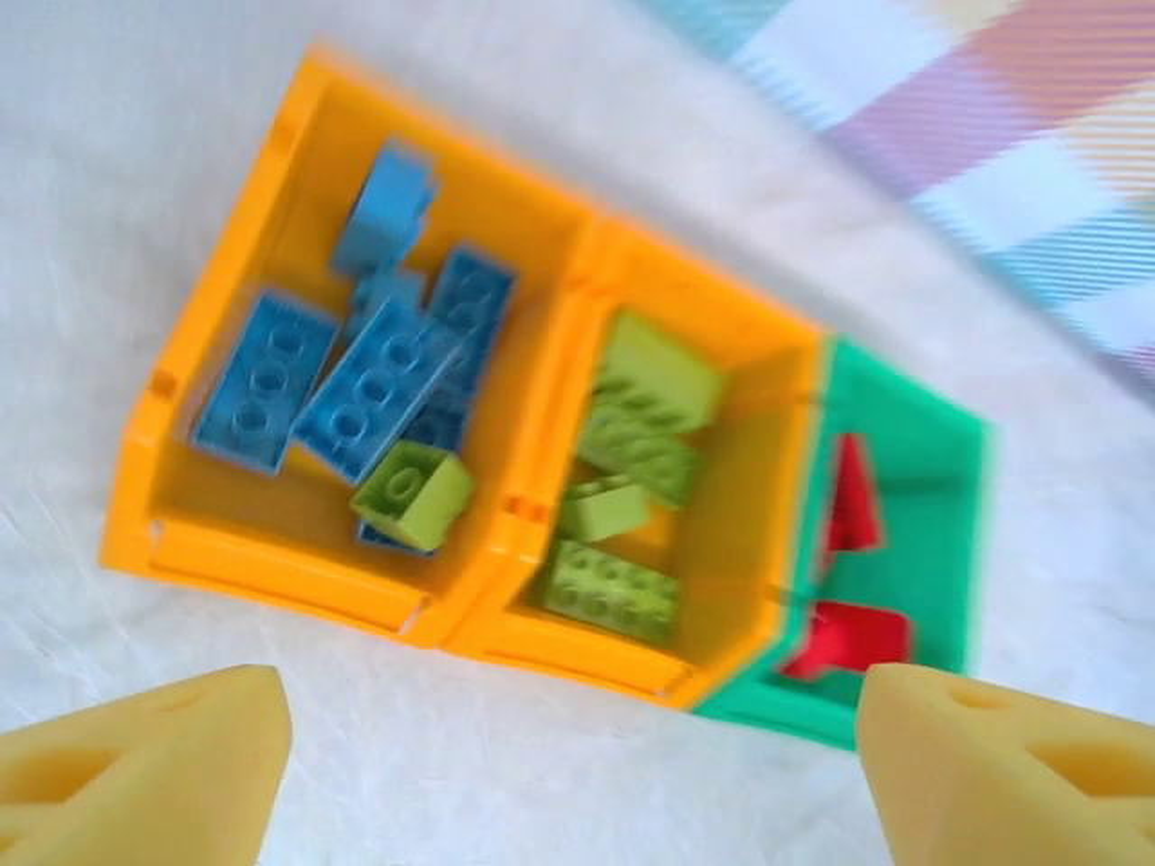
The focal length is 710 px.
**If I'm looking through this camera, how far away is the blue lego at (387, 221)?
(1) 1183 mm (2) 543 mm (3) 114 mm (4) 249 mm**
4

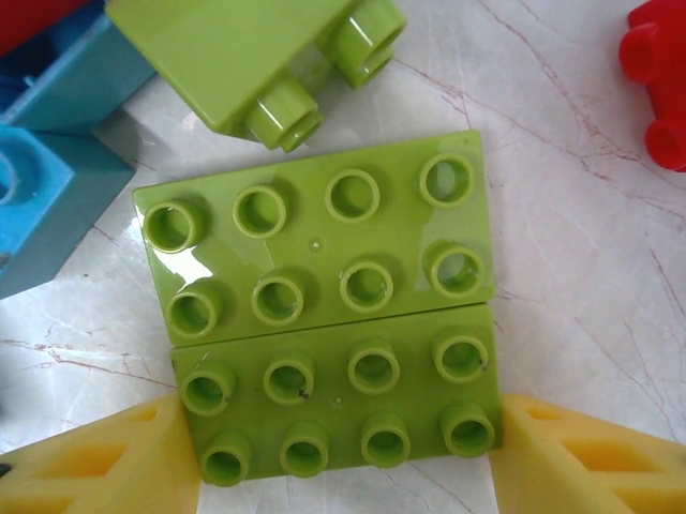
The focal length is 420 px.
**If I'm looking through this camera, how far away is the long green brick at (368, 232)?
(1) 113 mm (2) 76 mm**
2

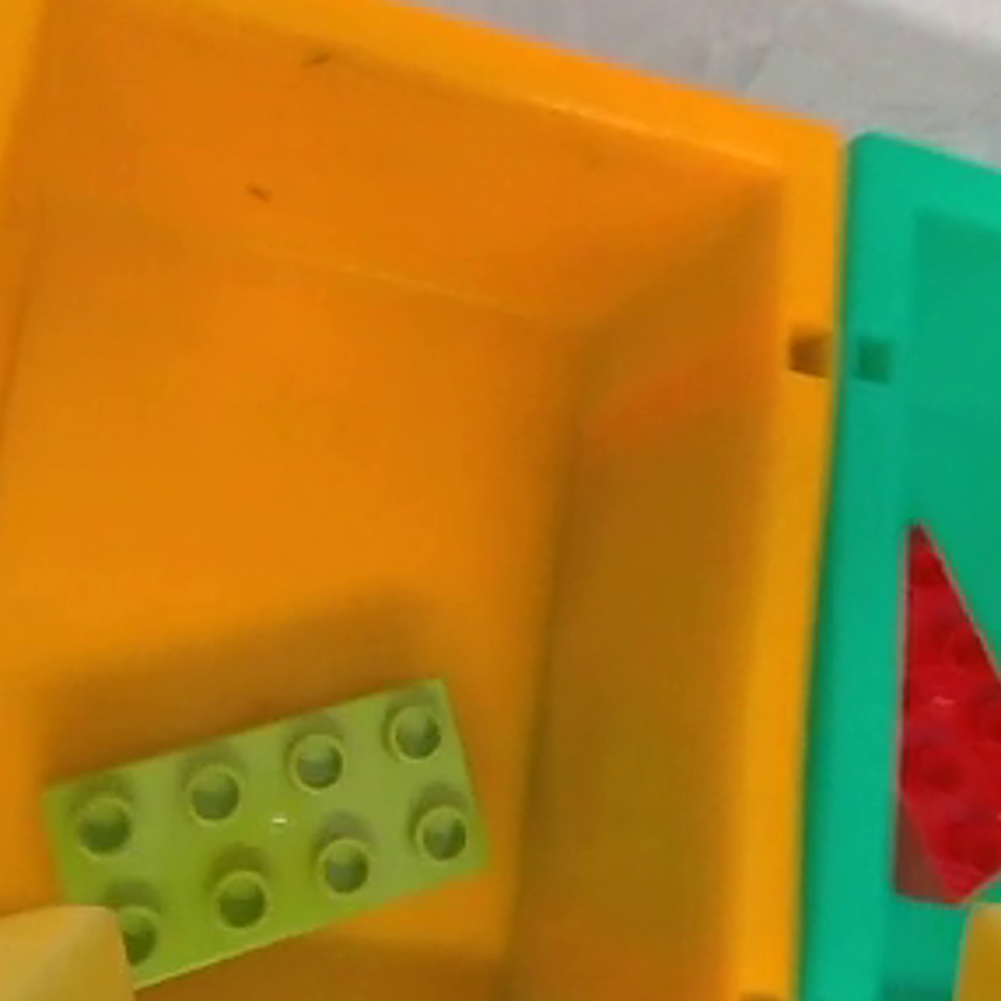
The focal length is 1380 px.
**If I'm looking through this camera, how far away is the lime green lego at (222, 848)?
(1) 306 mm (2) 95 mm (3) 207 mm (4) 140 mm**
3

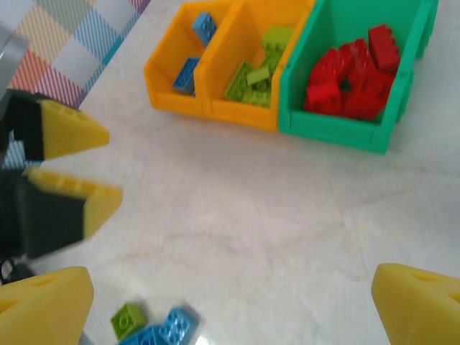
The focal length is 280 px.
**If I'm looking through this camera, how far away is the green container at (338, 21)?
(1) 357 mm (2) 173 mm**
1

